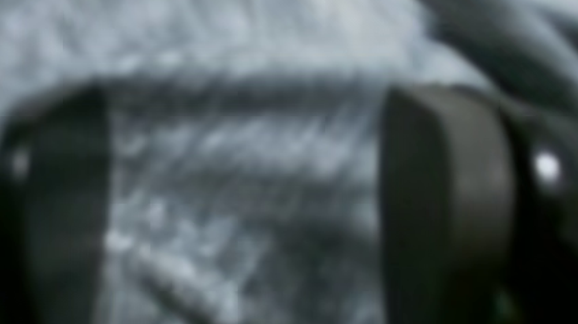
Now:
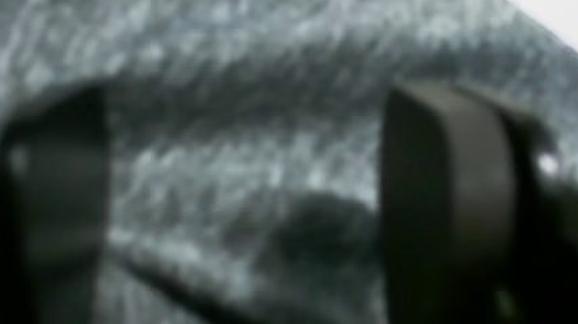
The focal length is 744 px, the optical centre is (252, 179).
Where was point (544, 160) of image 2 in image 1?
on the gripper
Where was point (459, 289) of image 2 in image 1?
on the gripper
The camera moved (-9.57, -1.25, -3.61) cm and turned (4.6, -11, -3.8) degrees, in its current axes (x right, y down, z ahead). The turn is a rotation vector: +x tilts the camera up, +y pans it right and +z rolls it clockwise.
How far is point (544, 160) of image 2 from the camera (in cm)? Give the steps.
In image 1: it moves with the camera, so can't triangulate
Depth ≈ 8.7 cm
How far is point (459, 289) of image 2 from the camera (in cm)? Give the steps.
In image 1: it moves with the camera, so can't triangulate
Depth ≈ 8.7 cm
